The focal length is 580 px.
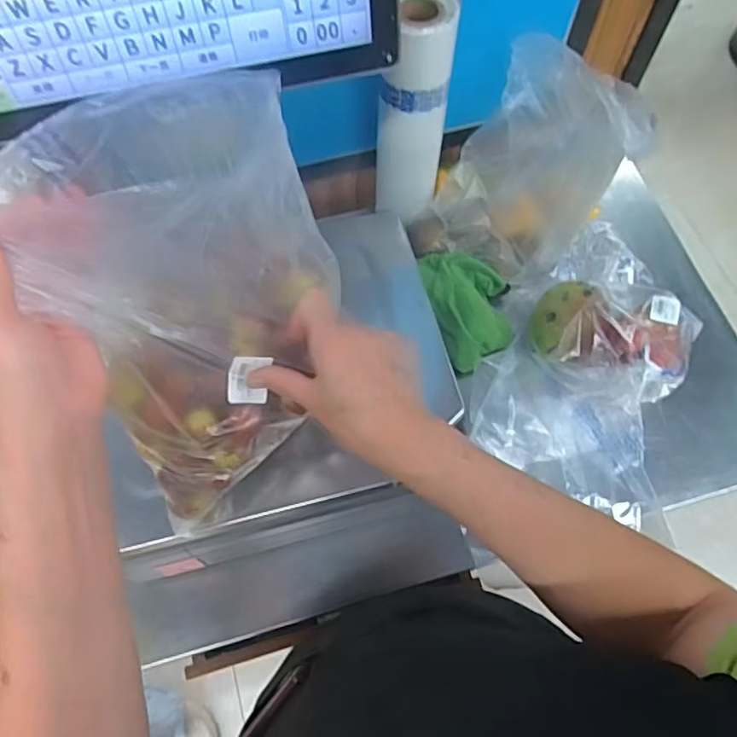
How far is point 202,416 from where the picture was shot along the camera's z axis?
42.3cm

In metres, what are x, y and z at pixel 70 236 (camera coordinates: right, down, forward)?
(-0.163, -0.072, 0.318)

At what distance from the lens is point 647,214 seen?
81.4cm

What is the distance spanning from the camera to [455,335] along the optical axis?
27.56 inches

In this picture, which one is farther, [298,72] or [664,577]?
[298,72]

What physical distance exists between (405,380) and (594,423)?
0.357 meters

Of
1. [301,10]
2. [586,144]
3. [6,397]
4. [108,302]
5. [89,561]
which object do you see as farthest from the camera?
[586,144]

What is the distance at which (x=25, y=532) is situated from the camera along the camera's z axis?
0.964 ft

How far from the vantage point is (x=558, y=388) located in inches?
27.04

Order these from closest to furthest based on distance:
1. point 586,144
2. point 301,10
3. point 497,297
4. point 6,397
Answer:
point 6,397 < point 301,10 < point 586,144 < point 497,297

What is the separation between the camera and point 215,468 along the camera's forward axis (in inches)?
17.78

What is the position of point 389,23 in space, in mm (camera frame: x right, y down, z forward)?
(16, -269, 455)

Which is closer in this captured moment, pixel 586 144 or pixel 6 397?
pixel 6 397

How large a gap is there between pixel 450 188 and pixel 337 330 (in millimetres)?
412

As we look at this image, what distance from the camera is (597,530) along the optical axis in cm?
37.6

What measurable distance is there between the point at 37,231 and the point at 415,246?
0.511 metres

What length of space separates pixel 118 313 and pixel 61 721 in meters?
0.218

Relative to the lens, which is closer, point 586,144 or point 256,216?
point 256,216

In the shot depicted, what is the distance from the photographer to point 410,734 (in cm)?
26.4

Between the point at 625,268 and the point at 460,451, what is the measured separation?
0.481 metres

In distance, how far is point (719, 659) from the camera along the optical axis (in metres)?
0.300

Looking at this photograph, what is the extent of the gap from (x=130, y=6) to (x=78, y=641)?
0.407 meters

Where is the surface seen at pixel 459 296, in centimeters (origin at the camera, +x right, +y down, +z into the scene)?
(11.1, -8.8, 71.3)
